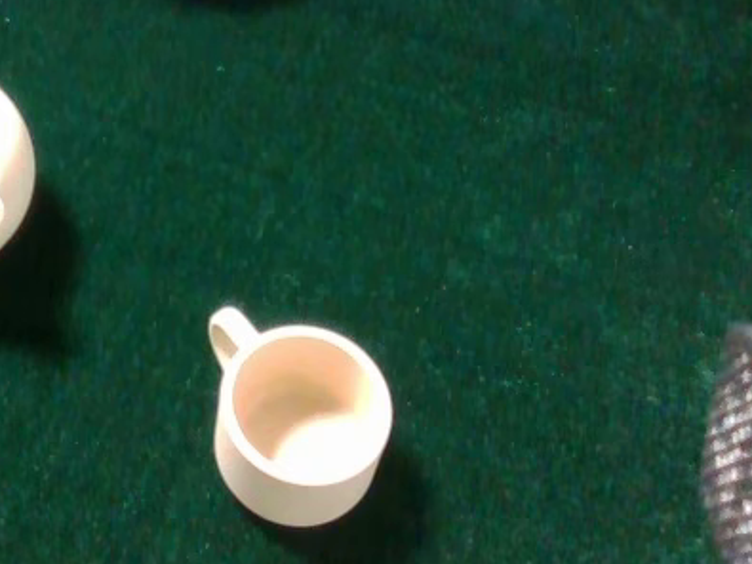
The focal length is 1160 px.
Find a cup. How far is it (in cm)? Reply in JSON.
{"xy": [305, 406], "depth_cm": 41.1}
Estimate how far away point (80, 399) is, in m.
0.41
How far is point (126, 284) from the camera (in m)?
0.45
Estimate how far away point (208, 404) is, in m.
0.41
